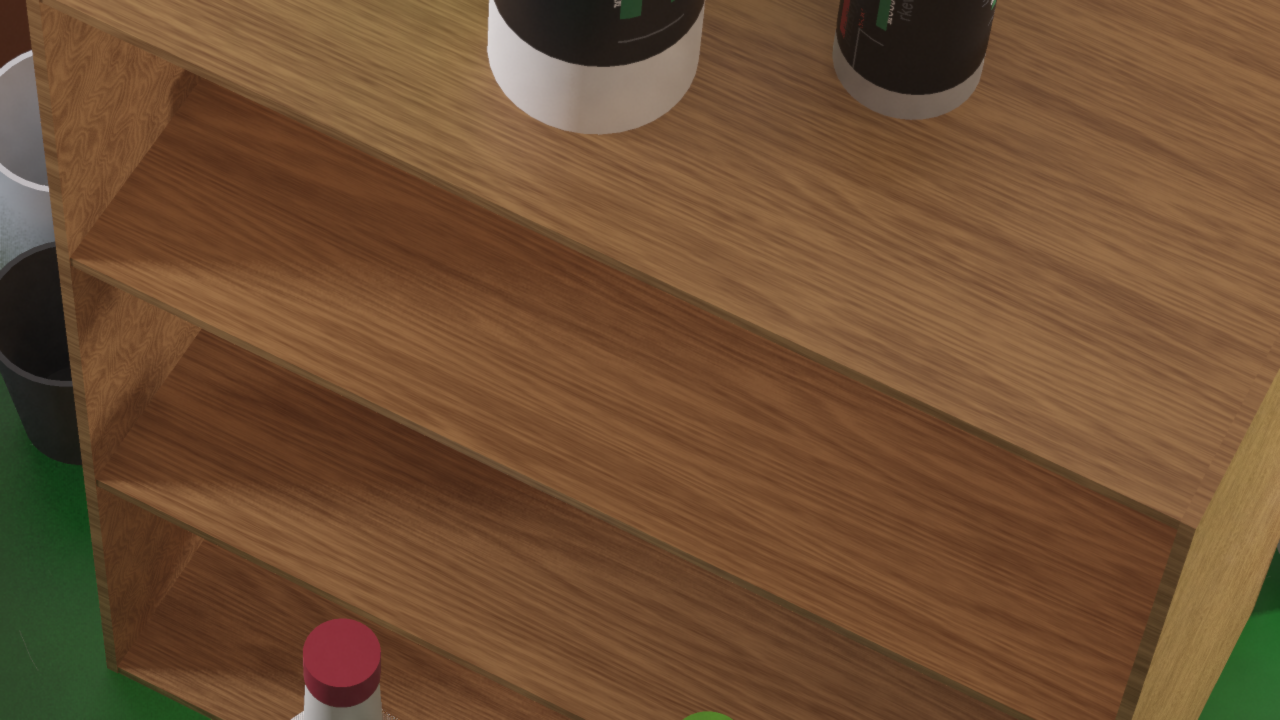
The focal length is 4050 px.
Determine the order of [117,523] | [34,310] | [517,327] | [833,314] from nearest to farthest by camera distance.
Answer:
[833,314] < [517,327] < [117,523] < [34,310]

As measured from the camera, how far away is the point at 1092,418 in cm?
138.1

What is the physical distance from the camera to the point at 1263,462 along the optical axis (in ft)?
5.04

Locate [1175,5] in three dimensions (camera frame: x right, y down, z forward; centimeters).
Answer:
(19.5, -12.9, 147.8)

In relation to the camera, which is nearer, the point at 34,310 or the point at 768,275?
the point at 768,275

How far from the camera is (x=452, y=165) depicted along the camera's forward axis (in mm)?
1423

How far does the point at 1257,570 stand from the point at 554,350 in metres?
0.41

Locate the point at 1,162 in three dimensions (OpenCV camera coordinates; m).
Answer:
(-0.312, -0.097, 1.983)

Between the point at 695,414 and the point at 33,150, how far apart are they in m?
0.55

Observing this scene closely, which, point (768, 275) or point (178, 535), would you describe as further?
point (178, 535)

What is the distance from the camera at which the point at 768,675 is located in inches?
67.25

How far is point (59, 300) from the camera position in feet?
6.35

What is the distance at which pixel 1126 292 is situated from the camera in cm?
141.0

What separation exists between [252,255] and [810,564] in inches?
10.08

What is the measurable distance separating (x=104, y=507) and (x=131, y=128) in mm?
233

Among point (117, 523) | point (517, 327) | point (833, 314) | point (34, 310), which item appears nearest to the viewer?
point (833, 314)

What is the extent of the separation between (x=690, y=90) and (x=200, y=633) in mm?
551

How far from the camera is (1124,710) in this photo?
147.3 centimetres

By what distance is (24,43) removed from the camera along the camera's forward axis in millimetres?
2511

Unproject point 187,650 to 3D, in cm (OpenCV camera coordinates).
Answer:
(-21.1, 13.6, 189.2)

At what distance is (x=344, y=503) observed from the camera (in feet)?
5.71

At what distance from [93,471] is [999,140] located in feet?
1.58
